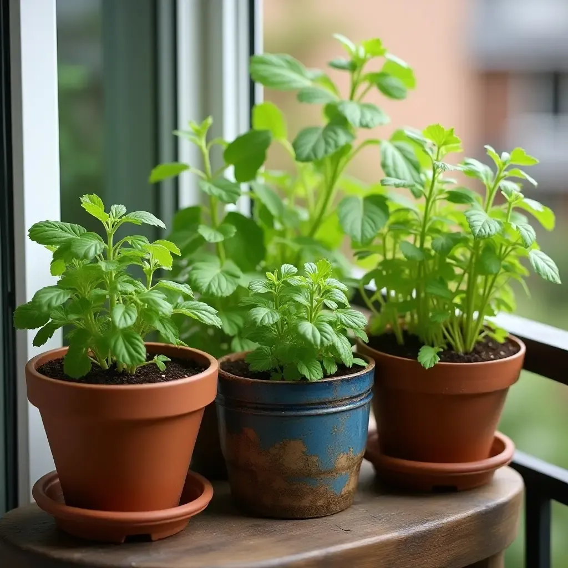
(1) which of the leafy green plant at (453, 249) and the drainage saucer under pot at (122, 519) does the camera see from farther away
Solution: Measured from the camera, the farther of the leafy green plant at (453, 249) and the drainage saucer under pot at (122, 519) is the leafy green plant.
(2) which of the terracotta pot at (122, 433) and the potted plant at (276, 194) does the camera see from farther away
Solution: Measured from the camera, the farther of the terracotta pot at (122, 433) and the potted plant at (276, 194) is the potted plant.
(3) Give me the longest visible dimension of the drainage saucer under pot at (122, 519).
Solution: A ruler laid along the drainage saucer under pot at (122, 519) would read about 139 mm.
